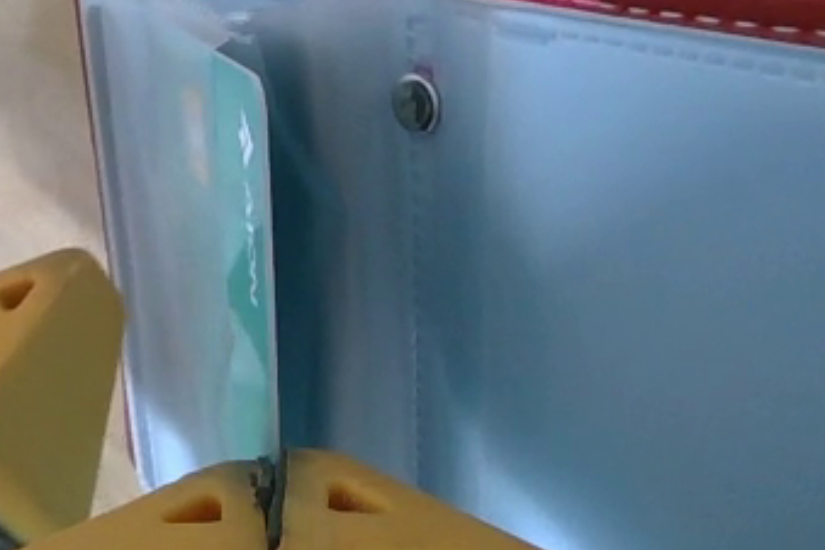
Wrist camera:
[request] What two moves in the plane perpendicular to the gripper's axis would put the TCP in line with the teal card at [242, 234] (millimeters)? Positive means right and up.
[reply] -4, 23
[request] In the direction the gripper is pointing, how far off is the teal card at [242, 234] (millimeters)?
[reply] 13
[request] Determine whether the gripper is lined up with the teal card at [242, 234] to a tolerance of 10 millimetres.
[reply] No
